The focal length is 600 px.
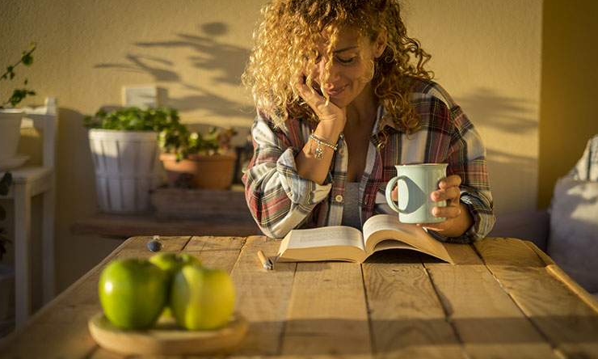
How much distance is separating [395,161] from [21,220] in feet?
5.86

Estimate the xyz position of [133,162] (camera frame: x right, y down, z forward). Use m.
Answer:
(-0.76, -0.08, 2.77)

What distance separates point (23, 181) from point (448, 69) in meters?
2.03

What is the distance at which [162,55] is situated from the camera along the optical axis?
3017 millimetres

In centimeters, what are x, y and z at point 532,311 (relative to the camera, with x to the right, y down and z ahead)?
(39, 22, 100)

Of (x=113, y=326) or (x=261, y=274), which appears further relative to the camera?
(x=261, y=274)

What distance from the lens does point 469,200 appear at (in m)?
1.60

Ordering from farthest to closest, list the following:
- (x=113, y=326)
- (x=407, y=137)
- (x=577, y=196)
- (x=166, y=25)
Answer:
(x=166, y=25), (x=577, y=196), (x=407, y=137), (x=113, y=326)

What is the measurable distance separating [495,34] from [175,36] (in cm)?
156

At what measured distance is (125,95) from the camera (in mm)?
3018

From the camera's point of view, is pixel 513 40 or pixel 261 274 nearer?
pixel 261 274

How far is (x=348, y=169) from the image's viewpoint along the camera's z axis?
1.80 m

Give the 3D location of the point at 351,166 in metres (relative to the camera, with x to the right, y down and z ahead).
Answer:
(0.16, -0.04, 1.80)

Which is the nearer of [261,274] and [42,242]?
[261,274]

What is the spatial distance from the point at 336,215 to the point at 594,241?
131cm

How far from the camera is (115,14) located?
300 cm

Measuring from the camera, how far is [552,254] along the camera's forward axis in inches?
101

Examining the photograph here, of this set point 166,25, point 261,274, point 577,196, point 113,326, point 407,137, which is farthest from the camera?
point 166,25

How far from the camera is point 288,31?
165 centimetres

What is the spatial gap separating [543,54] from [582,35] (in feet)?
0.69

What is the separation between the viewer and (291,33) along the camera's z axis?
5.38 ft

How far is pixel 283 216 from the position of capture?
1615mm

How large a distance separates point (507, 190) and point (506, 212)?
0.35 feet
